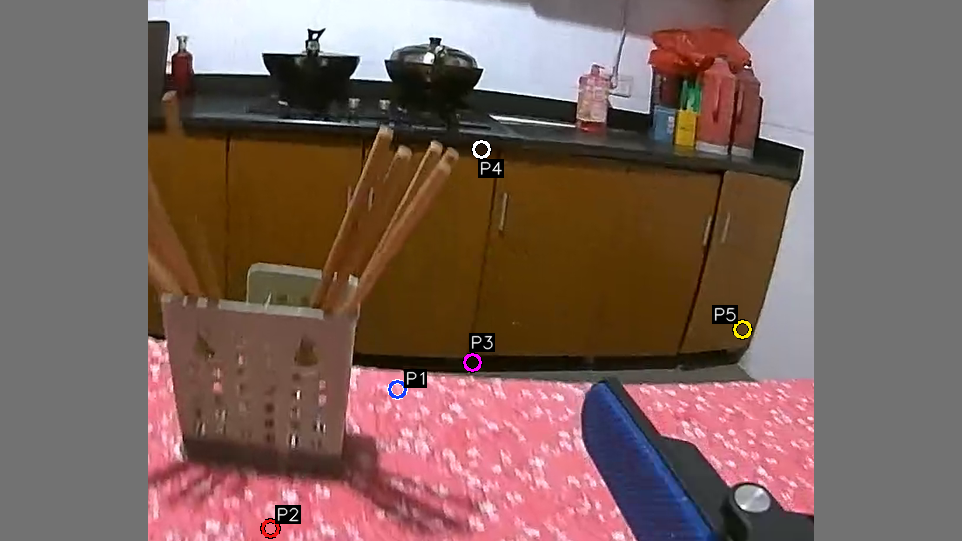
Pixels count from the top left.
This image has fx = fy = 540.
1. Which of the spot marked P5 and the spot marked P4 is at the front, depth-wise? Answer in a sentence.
The nearer one is the spot marked P4.
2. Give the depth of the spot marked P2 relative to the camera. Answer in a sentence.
The spot marked P2 sits about 1.0 feet away.
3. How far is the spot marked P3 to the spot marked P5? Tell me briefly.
3.6 feet
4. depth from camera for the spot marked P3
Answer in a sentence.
Its depth is about 5.8 feet.
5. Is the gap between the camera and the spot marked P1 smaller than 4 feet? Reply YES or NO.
YES
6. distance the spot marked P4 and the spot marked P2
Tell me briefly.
About 4.3 feet.
